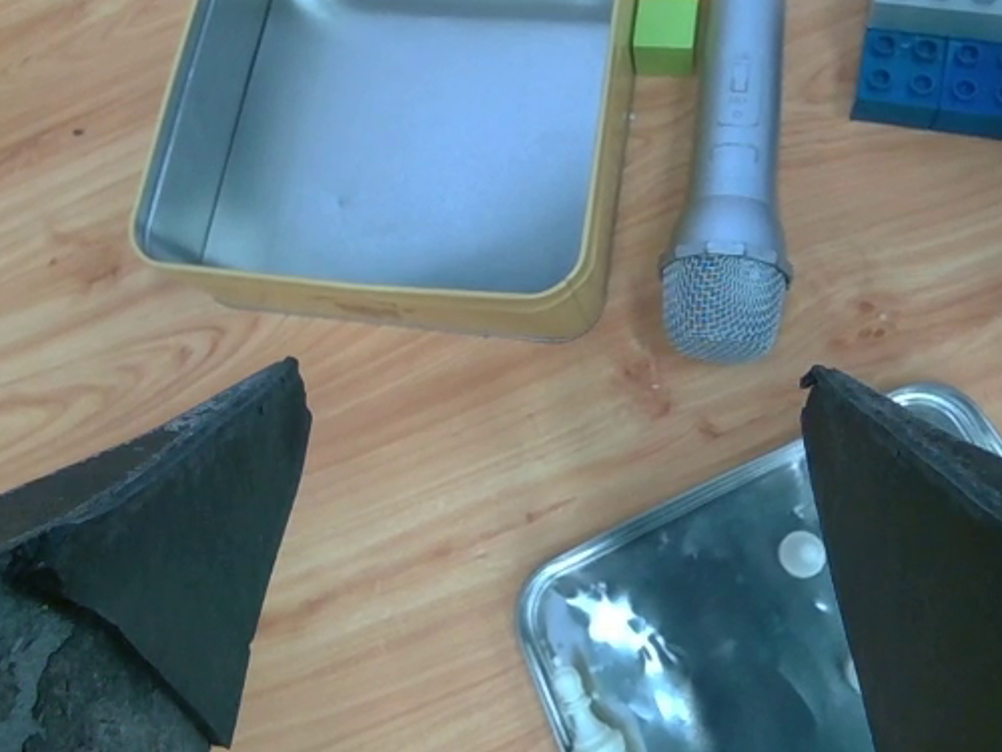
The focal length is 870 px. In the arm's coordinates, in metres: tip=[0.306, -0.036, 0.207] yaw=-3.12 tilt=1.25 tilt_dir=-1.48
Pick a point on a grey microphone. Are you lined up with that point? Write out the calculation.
Grey microphone: pixel (726, 273)
Where the gripper would land if lowered straight down: (652, 501)
Error right in the picture ~ 0.032 m
Error up in the picture ~ 0.072 m
Picture right, in the arm's axes = (cos(yaw), sin(yaw)) = (cos(-3.12), sin(-3.12)) = (-1.000, -0.022)
Picture up, in the arm's axes = (-sin(yaw), cos(yaw)) = (0.022, -1.000)
Move = error right * picture right + error up * picture up = 0.032 * (-1.000, -0.022) + 0.072 * (0.022, -1.000) = (-0.030, -0.073) m
New position = tip + move = (0.306, -0.036) + (-0.030, -0.073) = (0.276, -0.109) m
Distance to move = sqrt((-0.030)**2 + (-0.073)**2) = 0.079 m
Lined up (within 0.02 m)? 0.079 >= 0.02, so no
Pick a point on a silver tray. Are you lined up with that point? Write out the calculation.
Silver tray: pixel (686, 606)
Where the gripper would land if lowered straight down: (652, 501)
Error right in the picture ~ 0.011 m
Error up in the picture ~ -0.037 m
Picture right, in the arm's axes = (cos(yaw), sin(yaw)) = (cos(-3.12), sin(-3.12)) = (-1.000, -0.022)
Picture up, in the arm's axes = (-sin(yaw), cos(yaw)) = (0.022, -1.000)
Move = error right * picture right + error up * picture up = 0.011 * (-1.000, -0.022) + (-0.037) * (0.022, -1.000) = (-0.012, 0.037) m
New position = tip + move = (0.306, -0.036) + (-0.012, 0.037) = (0.294, 0.001) m
Distance to move = sqrt((-0.012)**2 + 0.037**2) = 0.039 m
Lined up (within 0.02 m)? 0.039 >= 0.02, so no
